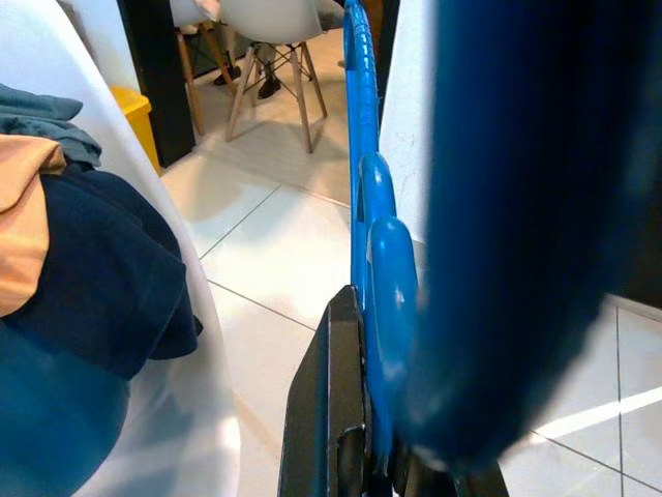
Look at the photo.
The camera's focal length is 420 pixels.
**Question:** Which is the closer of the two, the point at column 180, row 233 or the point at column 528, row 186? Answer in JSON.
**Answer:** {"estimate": "point at column 528, row 186"}

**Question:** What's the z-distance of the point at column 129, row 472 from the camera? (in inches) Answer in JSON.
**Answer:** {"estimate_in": 16.8}

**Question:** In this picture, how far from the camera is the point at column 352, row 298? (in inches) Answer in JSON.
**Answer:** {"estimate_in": 3.5}

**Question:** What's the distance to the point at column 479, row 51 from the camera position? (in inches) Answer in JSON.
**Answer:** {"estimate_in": 3.0}

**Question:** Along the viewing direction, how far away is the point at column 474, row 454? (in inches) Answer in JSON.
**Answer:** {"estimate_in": 2.5}

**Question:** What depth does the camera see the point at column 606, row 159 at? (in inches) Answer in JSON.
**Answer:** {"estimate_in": 2.8}

